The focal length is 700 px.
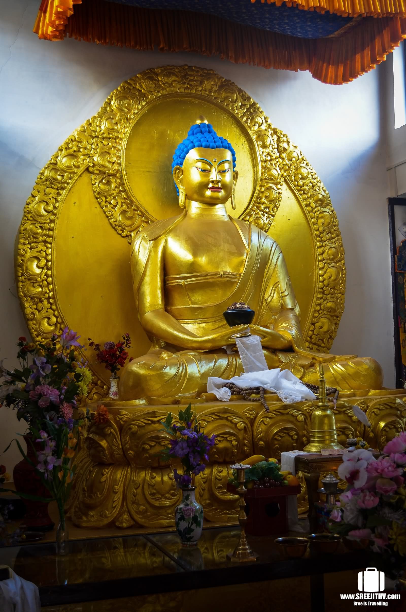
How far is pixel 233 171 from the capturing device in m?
5.58

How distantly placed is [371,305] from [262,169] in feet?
5.15

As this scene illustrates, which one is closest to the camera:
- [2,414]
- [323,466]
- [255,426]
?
[323,466]

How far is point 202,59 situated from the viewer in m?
5.90

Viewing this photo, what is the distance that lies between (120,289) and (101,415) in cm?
185

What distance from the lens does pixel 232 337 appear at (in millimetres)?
4738

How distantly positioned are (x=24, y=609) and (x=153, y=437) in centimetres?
159

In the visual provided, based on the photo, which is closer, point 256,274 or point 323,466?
point 323,466

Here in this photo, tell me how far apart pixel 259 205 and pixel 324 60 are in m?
1.28

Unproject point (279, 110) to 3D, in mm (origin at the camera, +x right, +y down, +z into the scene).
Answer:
(670, -1717, 6102)

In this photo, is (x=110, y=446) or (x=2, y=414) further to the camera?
(x=2, y=414)

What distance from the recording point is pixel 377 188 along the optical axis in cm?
636

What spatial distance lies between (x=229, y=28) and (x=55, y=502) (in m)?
3.90

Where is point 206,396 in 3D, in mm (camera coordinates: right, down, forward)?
(20, 560, 4301)

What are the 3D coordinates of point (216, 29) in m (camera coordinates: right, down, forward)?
(0.11, -2.23, 5.62)

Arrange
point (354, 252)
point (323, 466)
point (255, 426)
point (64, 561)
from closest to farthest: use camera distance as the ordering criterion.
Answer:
point (64, 561), point (323, 466), point (255, 426), point (354, 252)

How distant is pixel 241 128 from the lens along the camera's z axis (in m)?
5.93

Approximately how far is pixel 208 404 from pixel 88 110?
2697 millimetres

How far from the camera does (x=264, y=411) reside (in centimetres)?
409

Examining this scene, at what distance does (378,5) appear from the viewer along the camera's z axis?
4.51 m

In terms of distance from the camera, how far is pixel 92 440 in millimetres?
3943

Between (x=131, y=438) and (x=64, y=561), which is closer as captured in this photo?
(x=64, y=561)

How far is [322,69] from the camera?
569 centimetres
